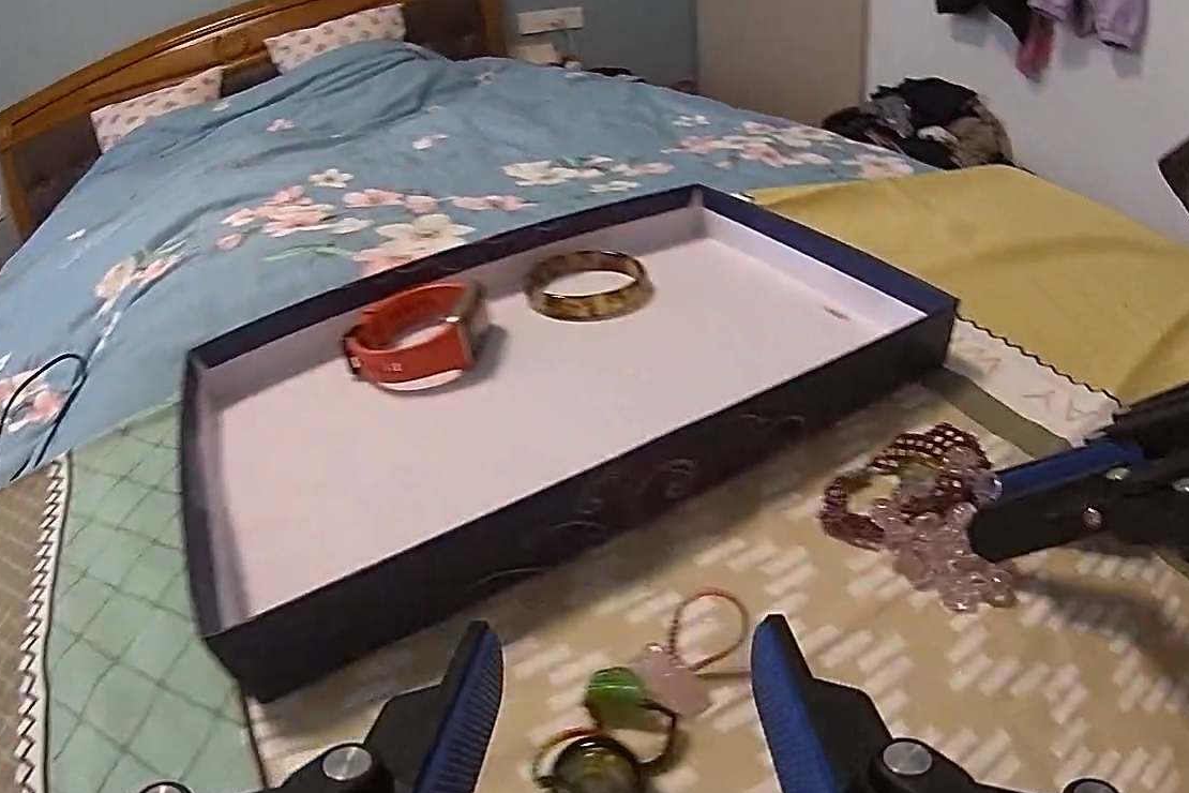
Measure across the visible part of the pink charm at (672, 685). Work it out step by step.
True span ~ 2.2 cm
Endpoints: (638, 656), (702, 712)
Span in pixels = sqrt((702 - 638)**2 + (712 - 656)**2) = 85 px
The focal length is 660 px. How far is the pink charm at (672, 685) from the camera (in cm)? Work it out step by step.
Depth = focal length * true span / span in pixels = 660 * 2.2 / 85 = 17.1 cm
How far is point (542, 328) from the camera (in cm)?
30.4
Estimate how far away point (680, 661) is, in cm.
16.9
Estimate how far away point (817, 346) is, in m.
0.283
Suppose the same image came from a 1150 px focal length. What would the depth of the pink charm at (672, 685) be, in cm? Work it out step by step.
Depth = focal length * true span / span in pixels = 1150 * 2.2 / 85 = 29.8 cm
